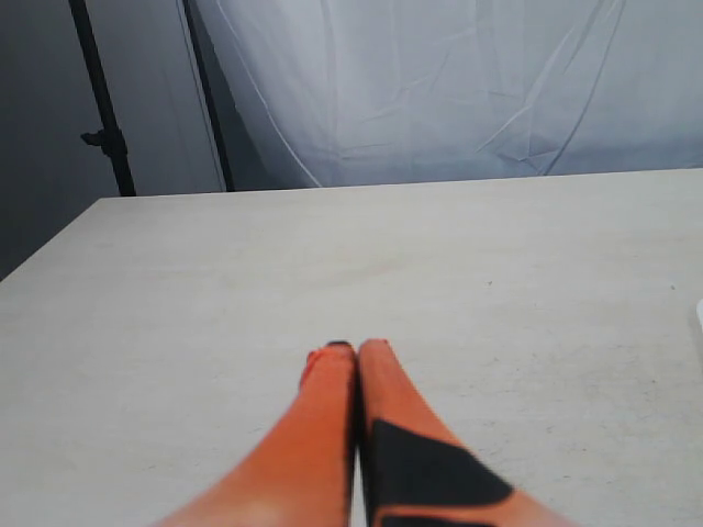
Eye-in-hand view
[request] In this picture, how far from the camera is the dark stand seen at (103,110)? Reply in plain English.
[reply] The dark stand seen at (103,110) lies at roughly 777 millimeters from the camera.
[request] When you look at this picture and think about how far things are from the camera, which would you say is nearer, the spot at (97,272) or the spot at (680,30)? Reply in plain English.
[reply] Measured from the camera, the closer of the spot at (97,272) and the spot at (680,30) is the spot at (97,272).
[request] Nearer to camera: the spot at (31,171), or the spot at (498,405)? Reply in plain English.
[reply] The spot at (31,171) and the spot at (498,405) differ in depth, and the closer of them is the spot at (498,405).
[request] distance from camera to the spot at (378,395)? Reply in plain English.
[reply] The depth of the spot at (378,395) is 91 millimeters.
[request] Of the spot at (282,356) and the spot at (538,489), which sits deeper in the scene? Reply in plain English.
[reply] As for the spot at (282,356) and the spot at (538,489), the farther away is the spot at (282,356).
